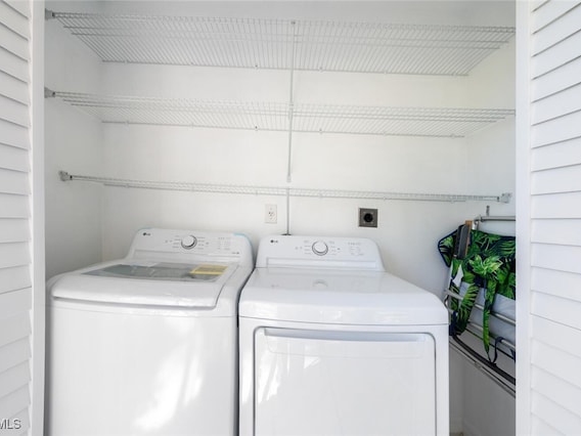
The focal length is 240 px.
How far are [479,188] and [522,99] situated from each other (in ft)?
2.76

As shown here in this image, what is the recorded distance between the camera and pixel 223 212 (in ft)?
4.93

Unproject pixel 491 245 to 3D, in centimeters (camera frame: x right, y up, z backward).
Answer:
(91, -12, -117)

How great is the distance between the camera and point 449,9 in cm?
149

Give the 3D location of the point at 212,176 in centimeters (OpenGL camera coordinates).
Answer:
(-49, 26, -150)

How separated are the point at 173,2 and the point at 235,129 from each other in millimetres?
821

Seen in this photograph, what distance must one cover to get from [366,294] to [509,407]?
3.75 ft

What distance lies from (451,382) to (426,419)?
1.07m

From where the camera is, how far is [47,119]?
107cm

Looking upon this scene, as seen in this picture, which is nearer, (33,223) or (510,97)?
(33,223)

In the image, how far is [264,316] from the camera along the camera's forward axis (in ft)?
2.56

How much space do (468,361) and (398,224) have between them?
33.7 inches

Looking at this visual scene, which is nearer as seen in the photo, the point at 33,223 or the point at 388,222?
the point at 33,223

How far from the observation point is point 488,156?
55.3 inches

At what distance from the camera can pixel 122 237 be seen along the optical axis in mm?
1484

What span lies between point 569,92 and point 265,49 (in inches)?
51.2

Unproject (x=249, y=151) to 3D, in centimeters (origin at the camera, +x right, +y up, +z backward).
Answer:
(-26, 41, -150)

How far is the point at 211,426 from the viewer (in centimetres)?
79

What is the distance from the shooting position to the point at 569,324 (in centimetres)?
65

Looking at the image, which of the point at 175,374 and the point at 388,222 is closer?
the point at 175,374

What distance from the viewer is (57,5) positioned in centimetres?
112
